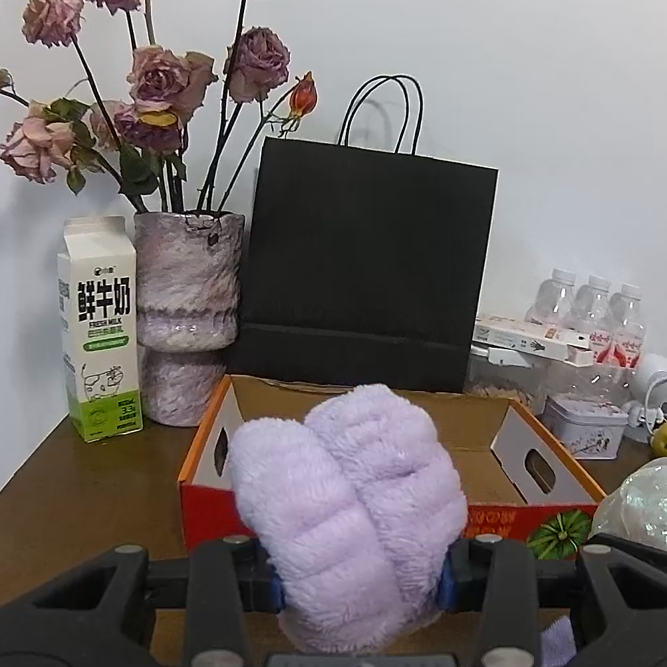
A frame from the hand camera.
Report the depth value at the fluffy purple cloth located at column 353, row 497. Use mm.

113 millimetres

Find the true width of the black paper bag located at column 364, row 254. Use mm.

250 millimetres

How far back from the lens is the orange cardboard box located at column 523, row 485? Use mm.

491 millimetres

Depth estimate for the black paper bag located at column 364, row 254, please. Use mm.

502 millimetres

